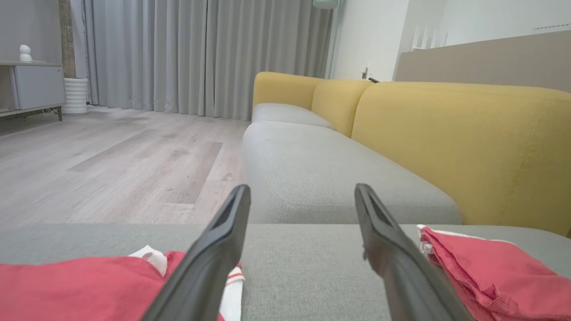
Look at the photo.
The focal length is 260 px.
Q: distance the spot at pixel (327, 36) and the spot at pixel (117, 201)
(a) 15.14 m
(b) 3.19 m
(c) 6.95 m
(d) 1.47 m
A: b
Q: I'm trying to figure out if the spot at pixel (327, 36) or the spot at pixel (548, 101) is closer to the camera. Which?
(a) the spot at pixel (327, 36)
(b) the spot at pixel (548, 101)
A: b
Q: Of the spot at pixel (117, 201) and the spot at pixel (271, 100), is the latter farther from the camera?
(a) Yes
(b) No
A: a
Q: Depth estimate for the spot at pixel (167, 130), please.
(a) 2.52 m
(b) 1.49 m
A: a
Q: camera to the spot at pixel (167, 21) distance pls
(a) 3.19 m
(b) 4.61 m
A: a
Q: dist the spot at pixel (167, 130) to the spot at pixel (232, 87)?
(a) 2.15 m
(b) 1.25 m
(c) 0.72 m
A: b
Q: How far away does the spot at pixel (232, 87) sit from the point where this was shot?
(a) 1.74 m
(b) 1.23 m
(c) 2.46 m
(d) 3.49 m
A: d
